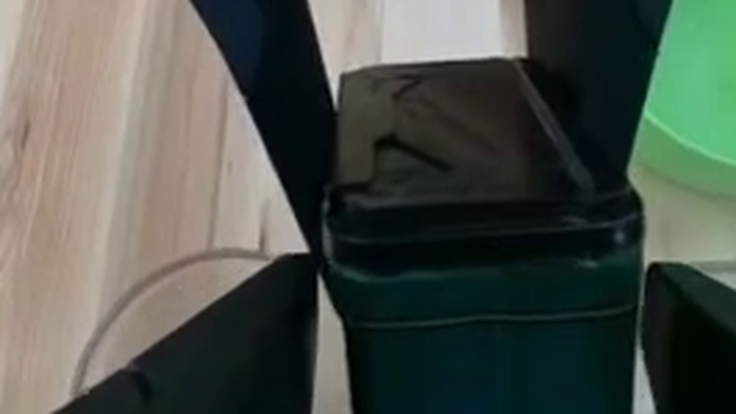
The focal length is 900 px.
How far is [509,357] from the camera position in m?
0.089

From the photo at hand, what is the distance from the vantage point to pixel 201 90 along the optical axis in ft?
1.046

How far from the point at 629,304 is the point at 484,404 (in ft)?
0.057

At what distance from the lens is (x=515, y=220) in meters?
0.086

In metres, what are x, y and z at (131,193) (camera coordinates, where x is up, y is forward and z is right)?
(0.005, 0.304, -0.078)

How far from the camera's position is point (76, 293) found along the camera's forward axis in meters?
0.291

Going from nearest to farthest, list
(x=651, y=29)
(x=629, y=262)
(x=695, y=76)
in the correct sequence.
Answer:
1. (x=629, y=262)
2. (x=651, y=29)
3. (x=695, y=76)

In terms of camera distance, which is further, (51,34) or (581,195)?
(51,34)

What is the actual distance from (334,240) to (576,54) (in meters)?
0.051

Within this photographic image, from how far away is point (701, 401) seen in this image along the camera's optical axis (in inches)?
3.48

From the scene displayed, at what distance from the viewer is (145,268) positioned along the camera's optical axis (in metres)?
0.295

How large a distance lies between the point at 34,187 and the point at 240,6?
21.4 cm

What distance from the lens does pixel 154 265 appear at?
0.967 ft

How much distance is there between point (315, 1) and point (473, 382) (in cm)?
26.3

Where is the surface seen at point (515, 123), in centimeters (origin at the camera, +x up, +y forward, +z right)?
(1.0, 10.7, 1.8)

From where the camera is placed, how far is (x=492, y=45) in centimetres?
32.8

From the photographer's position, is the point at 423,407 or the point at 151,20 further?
the point at 151,20

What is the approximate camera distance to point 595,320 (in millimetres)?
87

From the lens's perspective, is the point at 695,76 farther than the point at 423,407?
Yes

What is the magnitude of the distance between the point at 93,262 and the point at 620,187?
235 millimetres

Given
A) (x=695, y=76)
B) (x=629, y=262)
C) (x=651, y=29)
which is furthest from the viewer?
(x=695, y=76)

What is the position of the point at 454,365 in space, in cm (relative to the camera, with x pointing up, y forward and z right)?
(-1.5, 8.9, 0.9)
